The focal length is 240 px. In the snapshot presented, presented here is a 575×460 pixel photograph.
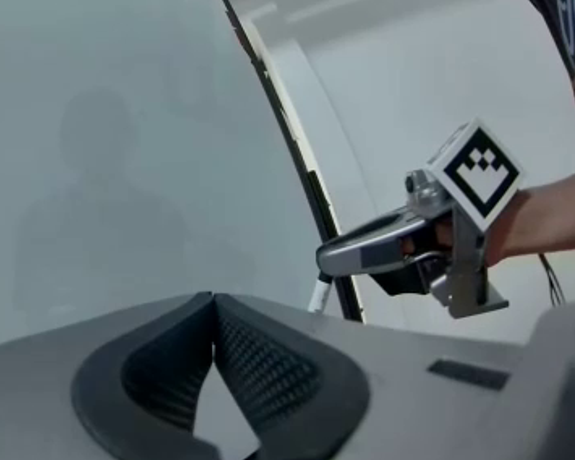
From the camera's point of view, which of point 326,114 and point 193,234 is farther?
point 326,114

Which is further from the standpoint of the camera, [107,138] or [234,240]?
[234,240]

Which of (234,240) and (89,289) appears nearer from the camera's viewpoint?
(89,289)

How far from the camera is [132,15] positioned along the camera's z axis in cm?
21.4

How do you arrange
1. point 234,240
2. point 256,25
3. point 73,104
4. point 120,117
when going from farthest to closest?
point 256,25, point 234,240, point 120,117, point 73,104

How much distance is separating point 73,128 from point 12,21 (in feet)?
0.566

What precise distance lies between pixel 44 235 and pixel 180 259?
0.126 m

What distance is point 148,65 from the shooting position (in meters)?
0.227

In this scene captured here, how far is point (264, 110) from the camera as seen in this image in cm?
39.0

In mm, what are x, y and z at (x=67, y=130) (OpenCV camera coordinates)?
(-198, -85, 150)

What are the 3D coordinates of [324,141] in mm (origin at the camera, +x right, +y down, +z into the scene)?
(118, -254, 707)

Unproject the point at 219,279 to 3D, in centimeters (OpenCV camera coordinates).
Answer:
(-6.9, 5.4, 25.6)

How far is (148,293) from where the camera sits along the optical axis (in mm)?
195

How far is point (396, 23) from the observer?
69.4 centimetres

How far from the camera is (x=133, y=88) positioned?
0.208 m

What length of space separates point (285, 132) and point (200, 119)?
18.2cm

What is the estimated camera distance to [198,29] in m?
0.313

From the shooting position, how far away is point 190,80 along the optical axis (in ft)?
0.908

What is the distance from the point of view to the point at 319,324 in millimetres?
88

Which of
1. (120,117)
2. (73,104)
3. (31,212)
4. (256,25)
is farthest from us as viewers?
(256,25)

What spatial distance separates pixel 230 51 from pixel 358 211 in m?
0.534

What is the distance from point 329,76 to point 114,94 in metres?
0.714

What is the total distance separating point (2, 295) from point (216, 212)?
0.718 ft
